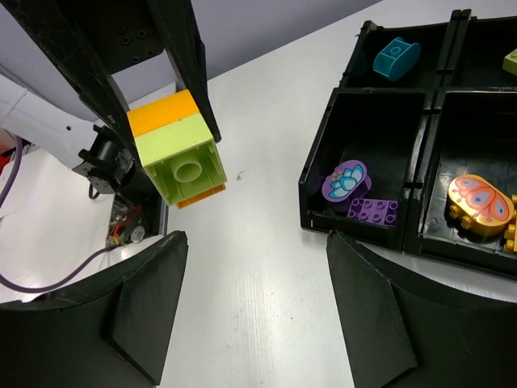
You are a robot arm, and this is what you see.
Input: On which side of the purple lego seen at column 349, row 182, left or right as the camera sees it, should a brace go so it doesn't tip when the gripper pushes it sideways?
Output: right
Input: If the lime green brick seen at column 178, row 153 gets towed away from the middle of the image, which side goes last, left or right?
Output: right
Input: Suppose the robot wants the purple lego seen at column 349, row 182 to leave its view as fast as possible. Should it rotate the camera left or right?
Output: left
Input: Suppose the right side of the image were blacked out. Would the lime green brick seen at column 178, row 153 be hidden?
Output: no
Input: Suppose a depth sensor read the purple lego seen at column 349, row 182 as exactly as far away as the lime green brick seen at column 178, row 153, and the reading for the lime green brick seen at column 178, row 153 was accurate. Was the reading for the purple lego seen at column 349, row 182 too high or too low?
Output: too low
